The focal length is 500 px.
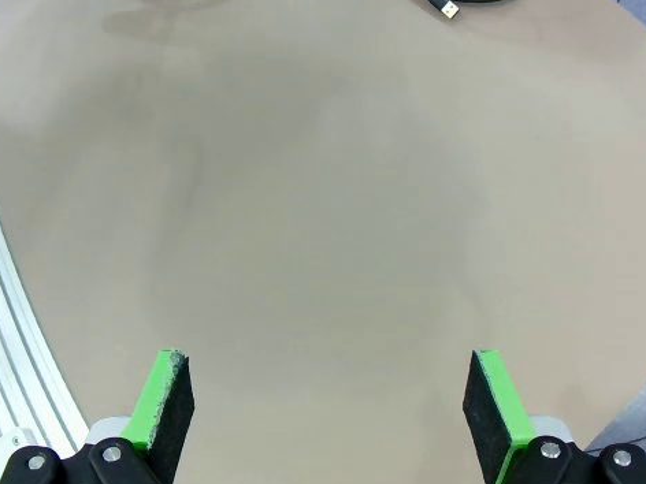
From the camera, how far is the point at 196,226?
0.355 m

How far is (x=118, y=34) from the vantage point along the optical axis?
0.438 m

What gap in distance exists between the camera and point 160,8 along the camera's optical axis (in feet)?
1.455

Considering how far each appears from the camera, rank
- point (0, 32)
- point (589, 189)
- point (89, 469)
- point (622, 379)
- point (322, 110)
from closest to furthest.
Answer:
point (89, 469), point (622, 379), point (589, 189), point (322, 110), point (0, 32)

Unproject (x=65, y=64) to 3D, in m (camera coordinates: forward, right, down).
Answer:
(0.434, -0.259, -0.179)

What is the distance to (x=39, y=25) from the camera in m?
0.467

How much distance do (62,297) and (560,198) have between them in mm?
381

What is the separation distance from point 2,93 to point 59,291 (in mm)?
253

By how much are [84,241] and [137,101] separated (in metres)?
0.132

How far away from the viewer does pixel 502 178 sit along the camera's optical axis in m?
0.344

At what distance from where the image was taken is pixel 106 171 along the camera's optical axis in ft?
1.251

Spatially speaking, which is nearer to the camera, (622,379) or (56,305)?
(622,379)

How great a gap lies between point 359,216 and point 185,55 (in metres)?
0.223

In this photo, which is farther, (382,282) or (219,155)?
(219,155)

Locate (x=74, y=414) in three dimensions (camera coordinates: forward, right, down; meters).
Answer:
(0.459, -0.261, 0.183)

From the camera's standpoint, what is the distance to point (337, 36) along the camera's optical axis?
1.327ft

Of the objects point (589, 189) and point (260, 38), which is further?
point (260, 38)

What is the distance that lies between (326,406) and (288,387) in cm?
2.7

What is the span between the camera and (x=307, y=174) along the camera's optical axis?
360 mm

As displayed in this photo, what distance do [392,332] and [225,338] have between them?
0.361 feet

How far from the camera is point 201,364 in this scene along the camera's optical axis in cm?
32.0

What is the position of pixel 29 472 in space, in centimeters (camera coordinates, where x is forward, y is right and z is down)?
(7.8, -5.7, 4.5)

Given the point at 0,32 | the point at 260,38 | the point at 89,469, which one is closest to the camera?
the point at 89,469
